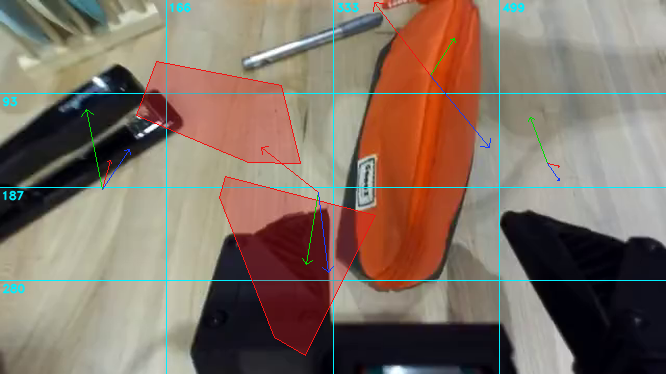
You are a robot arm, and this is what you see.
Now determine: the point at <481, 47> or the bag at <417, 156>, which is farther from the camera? The point at <481, 47>.
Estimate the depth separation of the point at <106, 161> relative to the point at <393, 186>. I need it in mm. 74 millimetres.
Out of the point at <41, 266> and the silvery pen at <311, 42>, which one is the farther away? The silvery pen at <311, 42>.
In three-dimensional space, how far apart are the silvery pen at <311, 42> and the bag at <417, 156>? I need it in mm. 195 millimetres.
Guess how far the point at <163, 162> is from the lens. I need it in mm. 309 millimetres.
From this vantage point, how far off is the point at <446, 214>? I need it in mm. 248 millimetres.
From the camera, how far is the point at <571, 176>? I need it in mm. 312 millimetres.
